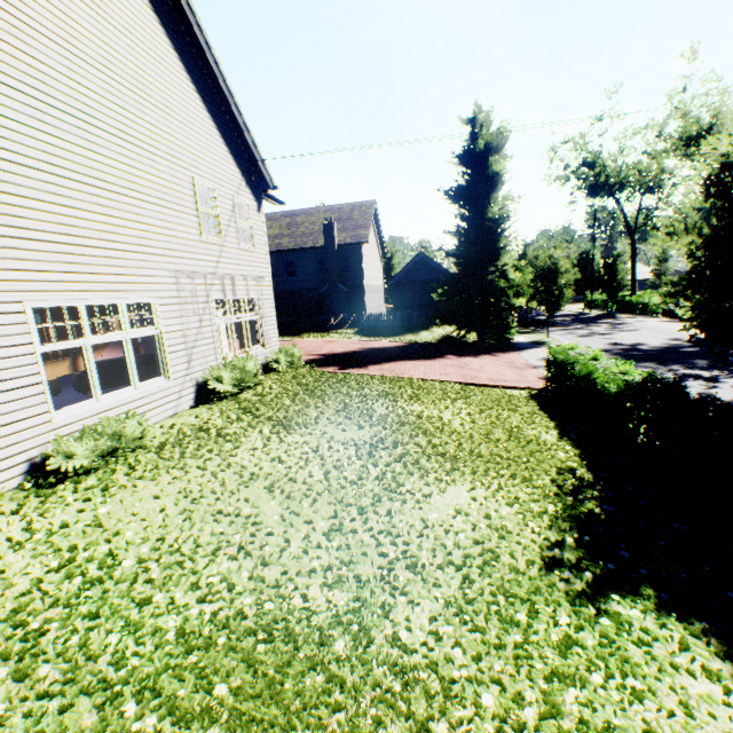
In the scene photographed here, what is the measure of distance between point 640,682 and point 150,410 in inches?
361

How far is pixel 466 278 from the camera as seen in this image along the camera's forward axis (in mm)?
24266

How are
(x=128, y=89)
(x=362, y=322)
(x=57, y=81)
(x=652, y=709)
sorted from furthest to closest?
(x=362, y=322) → (x=128, y=89) → (x=57, y=81) → (x=652, y=709)

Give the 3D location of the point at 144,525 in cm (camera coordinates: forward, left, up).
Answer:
(516, 312, -224)

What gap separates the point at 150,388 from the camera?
8359 millimetres

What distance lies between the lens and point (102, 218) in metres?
7.31

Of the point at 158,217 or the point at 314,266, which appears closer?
the point at 158,217

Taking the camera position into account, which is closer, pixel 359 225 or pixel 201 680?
pixel 201 680

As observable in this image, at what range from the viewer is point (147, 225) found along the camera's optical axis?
8414mm

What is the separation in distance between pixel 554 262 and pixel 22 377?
90.3ft

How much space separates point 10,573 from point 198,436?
133 inches

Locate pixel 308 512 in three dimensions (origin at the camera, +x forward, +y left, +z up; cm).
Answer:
(576, 91, -229)

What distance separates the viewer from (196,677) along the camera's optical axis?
3291 millimetres

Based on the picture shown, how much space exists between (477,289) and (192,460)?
20.6 metres

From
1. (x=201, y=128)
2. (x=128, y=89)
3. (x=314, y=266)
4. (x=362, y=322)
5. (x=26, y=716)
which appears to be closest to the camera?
(x=26, y=716)

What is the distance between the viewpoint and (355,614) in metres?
4.00

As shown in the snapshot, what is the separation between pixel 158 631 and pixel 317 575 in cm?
172

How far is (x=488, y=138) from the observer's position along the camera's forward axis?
21.6 metres

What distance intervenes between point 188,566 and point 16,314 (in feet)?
15.9

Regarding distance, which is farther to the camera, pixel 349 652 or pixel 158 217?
pixel 158 217

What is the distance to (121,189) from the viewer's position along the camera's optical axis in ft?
25.5

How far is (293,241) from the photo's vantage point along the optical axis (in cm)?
3266

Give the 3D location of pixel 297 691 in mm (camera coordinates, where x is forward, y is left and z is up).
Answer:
(3215, 608, -2848)
